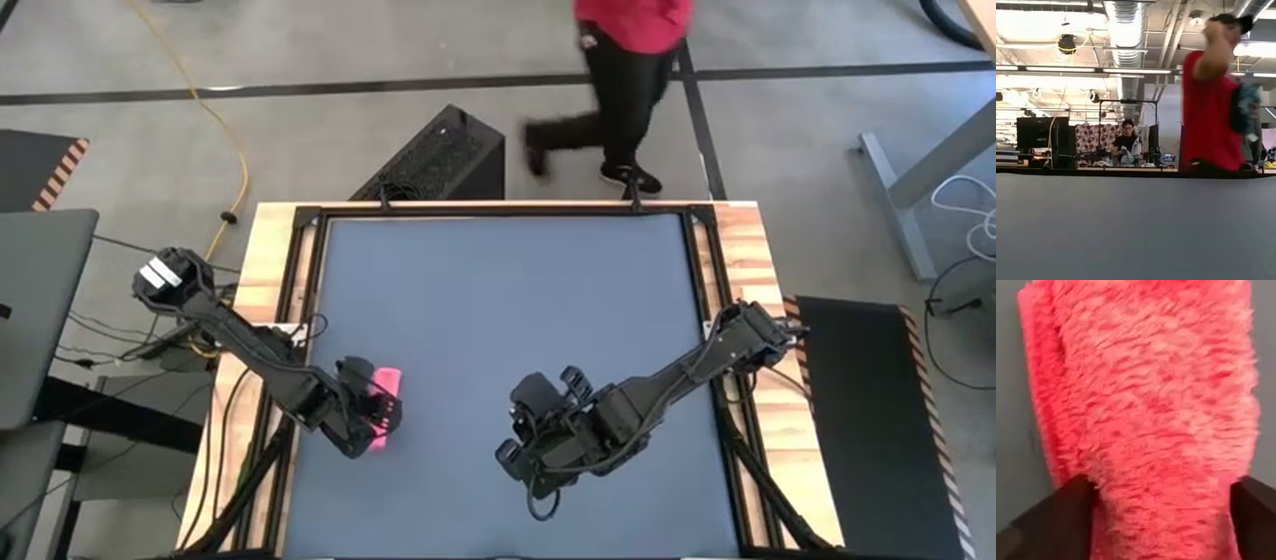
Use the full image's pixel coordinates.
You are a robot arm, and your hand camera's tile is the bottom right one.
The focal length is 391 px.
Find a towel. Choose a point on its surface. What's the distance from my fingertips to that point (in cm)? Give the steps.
Where the fingertips would meet: pixel (1161, 495), depth ≈ 11.0 cm
Towel: pixel (1151, 435), depth ≈ 9.5 cm
Ahead = object depth - fingertip depth = 9.5 - 11.0 = -1.5 cm
Right of the fingertips ≈ -0.4 cm
Down from the fingertips ≈ -1.7 cm
Distance = sqrt(ahead^2 + right^2 + down^2) = sqrt((-1.5)^2 + (-0.4)^2 + (-1.7)^2) = 2.3 cm
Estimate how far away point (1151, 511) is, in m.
0.096
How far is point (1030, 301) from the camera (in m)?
0.099
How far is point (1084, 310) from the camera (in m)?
0.094
